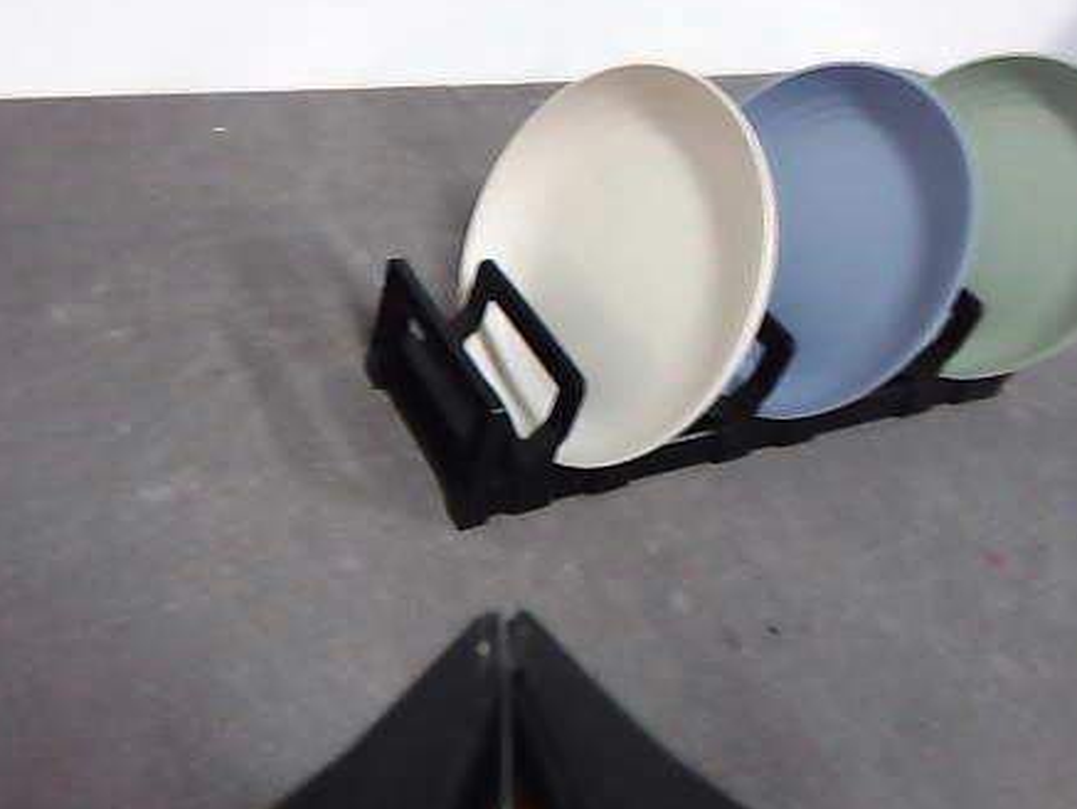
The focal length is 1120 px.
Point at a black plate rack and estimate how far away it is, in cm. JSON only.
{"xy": [494, 472], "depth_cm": 53.0}
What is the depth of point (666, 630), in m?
0.52
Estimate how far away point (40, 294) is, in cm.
59.3
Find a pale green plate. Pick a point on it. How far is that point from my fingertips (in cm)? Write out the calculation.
Where the fingertips would meet: pixel (503, 649), depth ~ 13.3 cm
Pale green plate: pixel (1058, 151), depth ~ 66.9 cm
Ahead = object depth - fingertip depth = 66.9 - 13.3 = 53.6 cm
Right of the fingertips ~ 33.0 cm
Down from the fingertips ~ -18.9 cm
Distance = sqrt(ahead**2 + right**2 + down**2) = sqrt(53.6**2 + 33.0**2 + (-18.9)**2) = 65.7 cm
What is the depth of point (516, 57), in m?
0.89
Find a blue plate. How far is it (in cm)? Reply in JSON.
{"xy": [866, 151], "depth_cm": 61.3}
